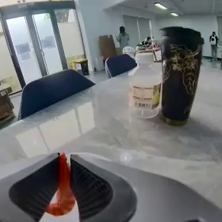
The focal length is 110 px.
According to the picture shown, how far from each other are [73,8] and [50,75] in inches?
162.44

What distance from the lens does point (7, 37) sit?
1842 mm

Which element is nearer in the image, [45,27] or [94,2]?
[45,27]

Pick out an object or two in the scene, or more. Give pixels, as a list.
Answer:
- small orange-red shrimp (61, 190)

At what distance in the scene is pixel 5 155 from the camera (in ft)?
0.579

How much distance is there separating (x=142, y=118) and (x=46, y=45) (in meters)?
3.722

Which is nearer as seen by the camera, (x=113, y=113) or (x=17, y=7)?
(x=113, y=113)

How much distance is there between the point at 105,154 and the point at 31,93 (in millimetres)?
348

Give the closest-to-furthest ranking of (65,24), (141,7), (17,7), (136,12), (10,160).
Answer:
(10,160) < (17,7) < (65,24) < (141,7) < (136,12)

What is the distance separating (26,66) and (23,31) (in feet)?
3.436

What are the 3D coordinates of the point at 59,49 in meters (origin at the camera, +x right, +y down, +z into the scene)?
(-1.511, -1.963, 3.071)

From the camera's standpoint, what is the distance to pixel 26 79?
8.799 feet

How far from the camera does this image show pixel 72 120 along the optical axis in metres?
0.297

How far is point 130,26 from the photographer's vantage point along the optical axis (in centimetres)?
452.7

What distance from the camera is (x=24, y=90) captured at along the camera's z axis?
337mm

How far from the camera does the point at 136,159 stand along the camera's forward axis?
0.195 metres

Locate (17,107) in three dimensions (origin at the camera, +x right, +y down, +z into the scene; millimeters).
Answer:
(-1960, -43, 1883)

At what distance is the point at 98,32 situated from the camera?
3552 mm
